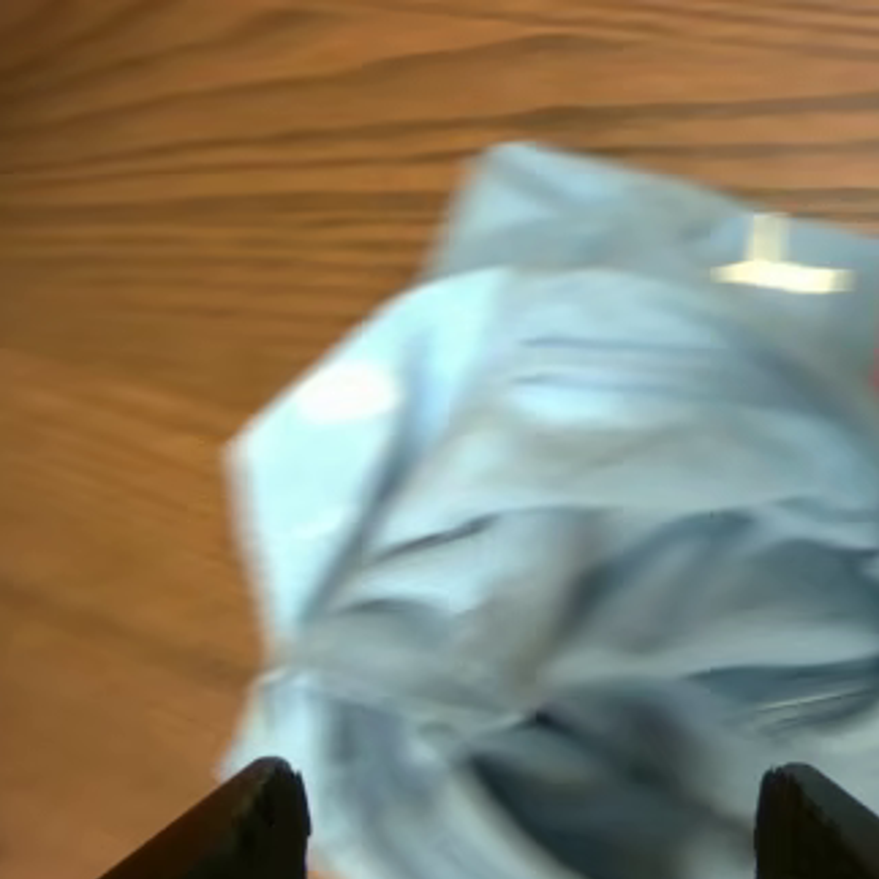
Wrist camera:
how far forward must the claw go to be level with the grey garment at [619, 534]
4.3 inches.
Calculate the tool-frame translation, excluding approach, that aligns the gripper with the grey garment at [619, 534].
Right: 0.8 inches, then down: 0.9 inches.
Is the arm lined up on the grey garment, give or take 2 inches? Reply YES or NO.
YES.
